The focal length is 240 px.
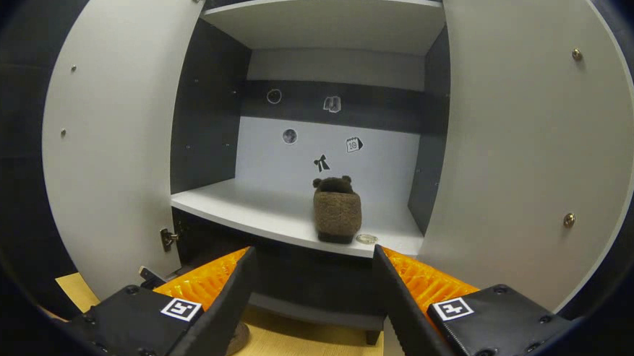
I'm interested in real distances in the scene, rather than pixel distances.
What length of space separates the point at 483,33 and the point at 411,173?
1.532 ft

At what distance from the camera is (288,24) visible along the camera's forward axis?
41.3 centimetres

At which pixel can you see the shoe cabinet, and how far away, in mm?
[330, 27], 418 mm

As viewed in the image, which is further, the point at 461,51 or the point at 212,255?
the point at 212,255

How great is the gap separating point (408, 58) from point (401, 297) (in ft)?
2.114

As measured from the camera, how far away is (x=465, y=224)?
199 mm

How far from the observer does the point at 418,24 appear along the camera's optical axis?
0.337m

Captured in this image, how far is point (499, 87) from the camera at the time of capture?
0.145 metres

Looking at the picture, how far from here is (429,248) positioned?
11.06 inches

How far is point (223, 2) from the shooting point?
0.366 metres

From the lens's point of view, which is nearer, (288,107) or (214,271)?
(214,271)

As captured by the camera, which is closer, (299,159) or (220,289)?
(220,289)

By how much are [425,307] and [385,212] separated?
1.468ft

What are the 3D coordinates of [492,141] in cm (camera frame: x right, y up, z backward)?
(16.1, 3.2, -16.5)

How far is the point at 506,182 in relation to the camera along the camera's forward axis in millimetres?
140

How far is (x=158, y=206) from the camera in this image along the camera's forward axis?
0.365m

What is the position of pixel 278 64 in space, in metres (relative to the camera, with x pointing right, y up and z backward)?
(-0.114, 0.375, -0.598)

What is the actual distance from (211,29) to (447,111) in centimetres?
54.1
